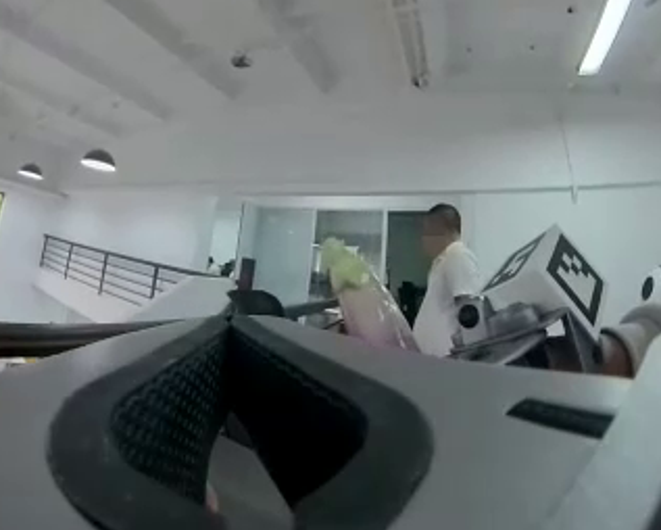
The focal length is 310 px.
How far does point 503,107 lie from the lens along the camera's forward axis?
121.69 inches

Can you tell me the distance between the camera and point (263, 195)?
4086 mm

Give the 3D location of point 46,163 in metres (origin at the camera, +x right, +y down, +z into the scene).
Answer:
(-5.827, -1.742, 4.564)

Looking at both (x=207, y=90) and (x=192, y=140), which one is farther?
(x=192, y=140)

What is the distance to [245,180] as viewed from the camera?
3994 mm

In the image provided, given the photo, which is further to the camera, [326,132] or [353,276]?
[326,132]

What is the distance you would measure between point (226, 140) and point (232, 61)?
2055 mm

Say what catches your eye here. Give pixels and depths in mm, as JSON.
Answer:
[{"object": "eggplant", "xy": [357, 274], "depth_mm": 204}]

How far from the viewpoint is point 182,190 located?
14.355 ft

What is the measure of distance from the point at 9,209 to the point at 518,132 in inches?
336.51

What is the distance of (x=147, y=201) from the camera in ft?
15.263

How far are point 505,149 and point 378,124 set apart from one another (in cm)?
139.3

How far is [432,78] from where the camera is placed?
3157 millimetres

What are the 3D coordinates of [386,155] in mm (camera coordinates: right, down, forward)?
(668, -1173, 3458)

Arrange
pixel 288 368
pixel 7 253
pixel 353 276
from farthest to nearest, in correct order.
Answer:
pixel 7 253 > pixel 353 276 > pixel 288 368

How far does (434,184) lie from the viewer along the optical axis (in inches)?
130.07

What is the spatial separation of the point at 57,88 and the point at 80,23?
1646 mm

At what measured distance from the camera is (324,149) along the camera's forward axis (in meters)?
3.681
